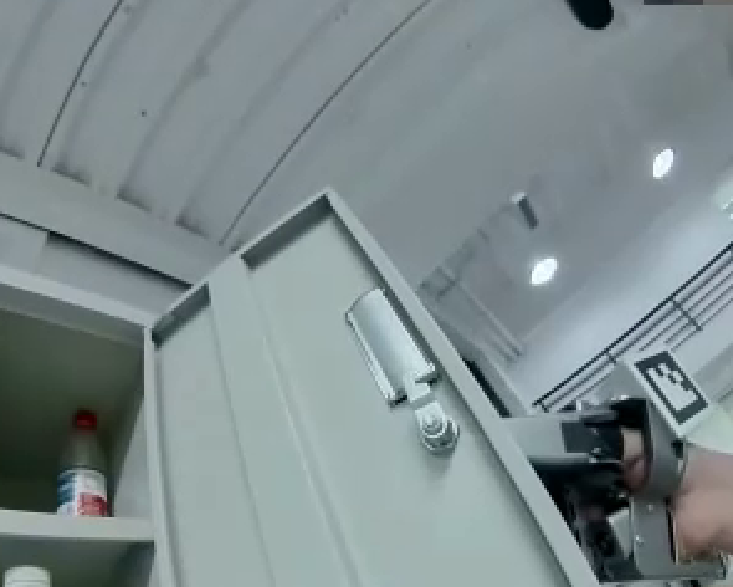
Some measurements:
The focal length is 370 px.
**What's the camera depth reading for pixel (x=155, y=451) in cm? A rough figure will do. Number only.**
26

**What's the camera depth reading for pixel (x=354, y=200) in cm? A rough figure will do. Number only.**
163

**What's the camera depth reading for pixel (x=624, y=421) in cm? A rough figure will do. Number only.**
20

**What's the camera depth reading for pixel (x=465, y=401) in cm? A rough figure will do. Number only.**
20

